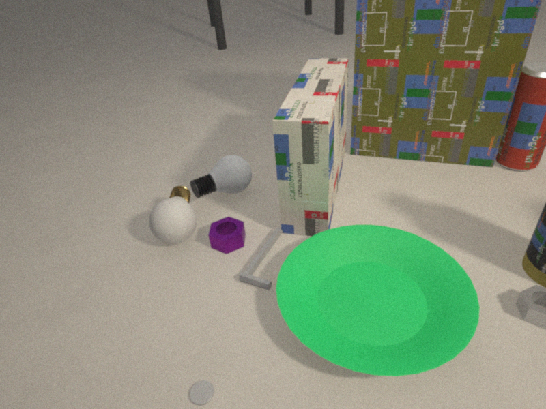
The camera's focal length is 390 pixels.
Please report the distance between the lens and the bulb @ (224, 177). In m, please.
Somewhere near 0.507 m.
What's the camera-distance offset of the hex key @ (257, 261) beyond the coin @ (201, 392) in m?
Around 0.108 m deeper.
Judge whether the point at (413, 26) lies more than 0.8 m away from the camera.
no
How much distance separates the camera from the plate @ (377, 300) in m?
I'd estimate 0.367 m.
Order the point at (55, 112) and the point at (506, 128) by distance to the camera: which is closest?
the point at (506, 128)
